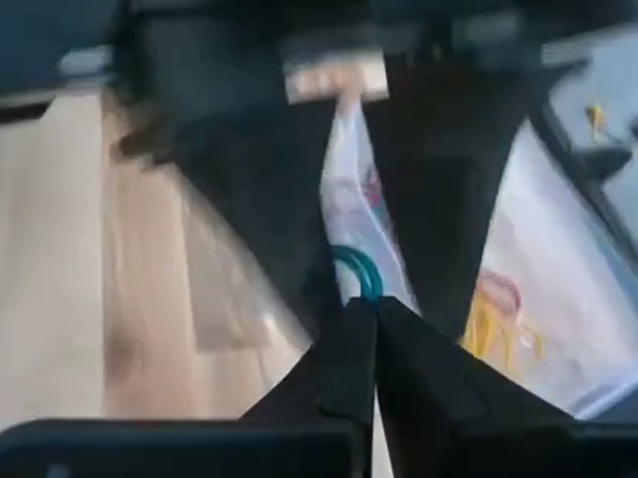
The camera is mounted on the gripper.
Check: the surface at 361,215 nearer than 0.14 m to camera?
No
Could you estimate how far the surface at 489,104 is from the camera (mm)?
126 mm, roughly.
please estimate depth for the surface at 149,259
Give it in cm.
Roughly 27.5 cm from the viewpoint.
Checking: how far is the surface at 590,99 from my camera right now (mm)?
Somewhere near 2599 mm.
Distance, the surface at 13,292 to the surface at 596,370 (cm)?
My estimate is 36.6 cm.
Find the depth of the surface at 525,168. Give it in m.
Around 0.464 m.
